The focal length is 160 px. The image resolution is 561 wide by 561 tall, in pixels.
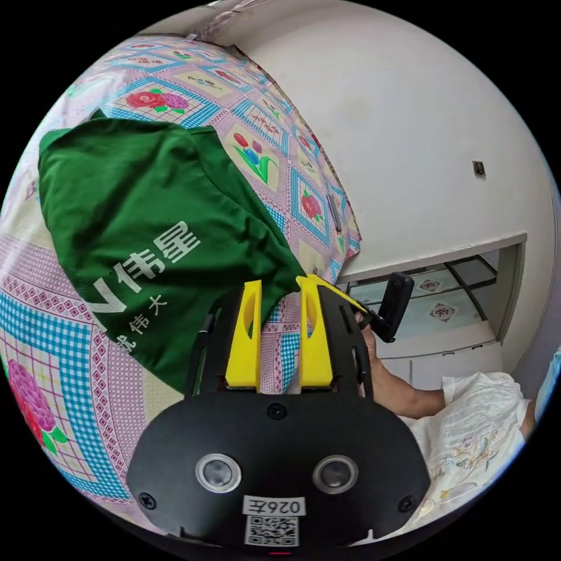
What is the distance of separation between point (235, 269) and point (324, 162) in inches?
40.32

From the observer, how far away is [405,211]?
0.797 meters

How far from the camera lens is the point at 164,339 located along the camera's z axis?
14.5cm

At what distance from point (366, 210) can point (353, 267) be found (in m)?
0.443

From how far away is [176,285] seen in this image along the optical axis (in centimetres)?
16.2

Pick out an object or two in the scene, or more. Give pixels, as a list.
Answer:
- white wall (409, 116)
- patterned bedspread (47, 326)
- green t-shirt (145, 192)

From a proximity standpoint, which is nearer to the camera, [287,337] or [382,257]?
[287,337]

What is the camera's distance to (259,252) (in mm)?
256

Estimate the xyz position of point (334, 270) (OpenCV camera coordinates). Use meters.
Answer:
(0.210, -0.058, 0.650)

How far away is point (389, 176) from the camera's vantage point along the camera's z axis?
2.415 feet

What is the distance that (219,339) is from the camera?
7.8 centimetres

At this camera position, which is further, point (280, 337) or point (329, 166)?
point (329, 166)

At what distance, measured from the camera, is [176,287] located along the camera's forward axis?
16.2cm

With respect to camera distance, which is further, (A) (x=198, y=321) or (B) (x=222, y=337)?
(A) (x=198, y=321)

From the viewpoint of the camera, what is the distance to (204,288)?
0.192 meters

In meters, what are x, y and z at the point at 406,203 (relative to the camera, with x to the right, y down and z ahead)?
(0.764, -0.507, 0.766)

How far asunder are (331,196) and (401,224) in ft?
1.684

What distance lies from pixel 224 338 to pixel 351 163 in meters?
1.163
